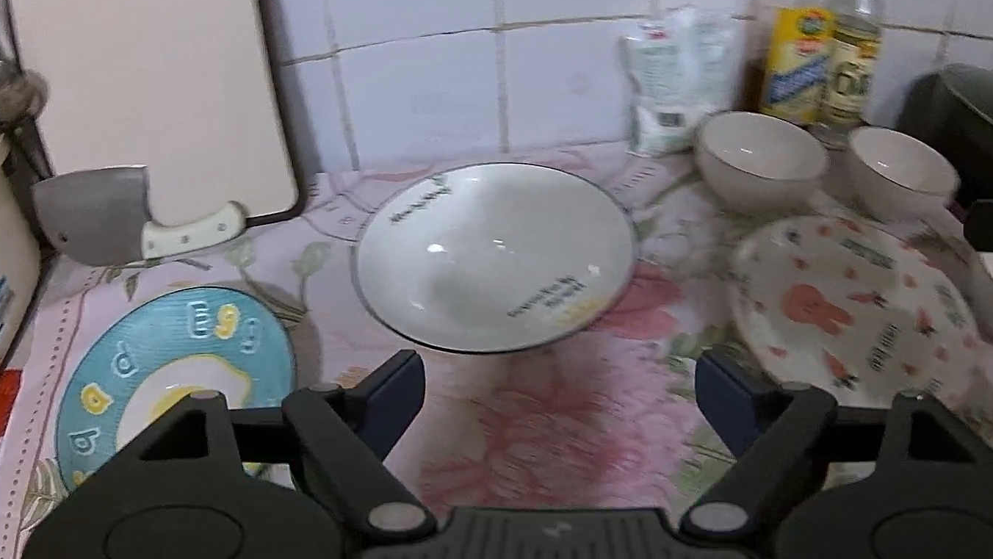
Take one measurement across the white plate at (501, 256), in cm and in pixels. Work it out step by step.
True size ~ 19.7 cm
Edge pixels: (356, 258), (634, 258)
Apparent size = 634 - 356 = 278 px
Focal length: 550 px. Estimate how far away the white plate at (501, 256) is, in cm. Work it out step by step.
Depth = focal length * true size / apparent size = 550 * 19.7 / 278 = 39.0 cm
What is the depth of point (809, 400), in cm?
9.4
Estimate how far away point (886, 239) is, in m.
0.391
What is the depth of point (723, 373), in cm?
12.7
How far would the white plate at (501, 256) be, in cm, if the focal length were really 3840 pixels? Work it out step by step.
Depth = focal length * true size / apparent size = 3840 * 19.7 / 278 = 272.1 cm
